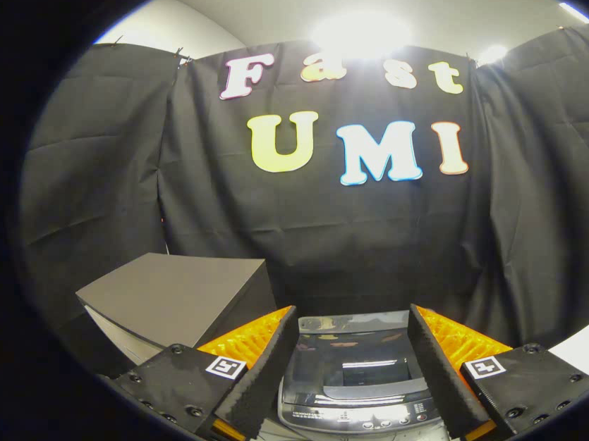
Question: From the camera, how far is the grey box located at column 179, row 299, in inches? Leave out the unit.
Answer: 13.3

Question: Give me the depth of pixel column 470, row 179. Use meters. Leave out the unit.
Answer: 0.875

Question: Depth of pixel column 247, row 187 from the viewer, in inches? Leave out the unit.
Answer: 41.6

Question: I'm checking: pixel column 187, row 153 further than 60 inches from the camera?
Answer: Nope

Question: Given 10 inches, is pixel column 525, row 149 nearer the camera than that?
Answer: Nope

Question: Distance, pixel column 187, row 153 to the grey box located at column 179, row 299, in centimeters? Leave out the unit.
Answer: 91.6

